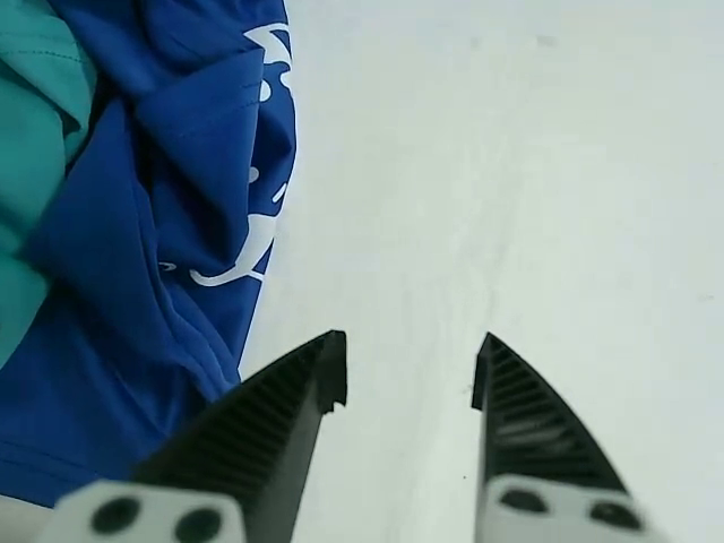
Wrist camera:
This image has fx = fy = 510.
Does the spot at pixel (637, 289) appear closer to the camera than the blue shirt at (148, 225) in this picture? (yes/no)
No.
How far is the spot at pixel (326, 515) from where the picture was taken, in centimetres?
21.8
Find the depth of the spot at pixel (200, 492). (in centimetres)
7.9
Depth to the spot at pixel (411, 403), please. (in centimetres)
23.2
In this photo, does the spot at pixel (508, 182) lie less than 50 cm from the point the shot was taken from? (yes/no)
Yes.
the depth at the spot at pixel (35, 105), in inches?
6.9
